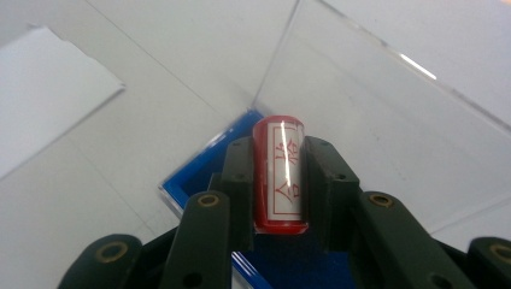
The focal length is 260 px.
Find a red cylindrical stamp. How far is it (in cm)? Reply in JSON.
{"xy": [277, 133], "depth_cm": 9.6}
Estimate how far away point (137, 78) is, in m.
0.216
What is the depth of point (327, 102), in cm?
21.5
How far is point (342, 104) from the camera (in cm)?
21.6
